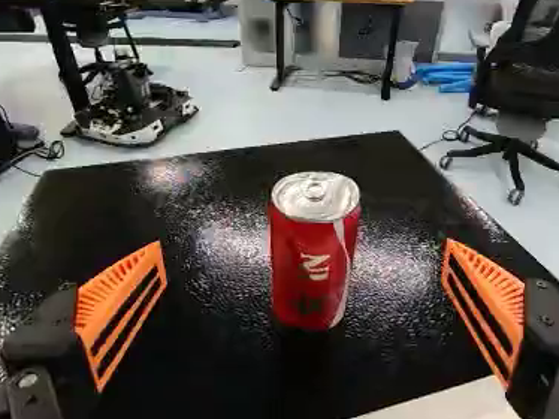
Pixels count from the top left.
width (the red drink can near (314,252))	5.4 cm
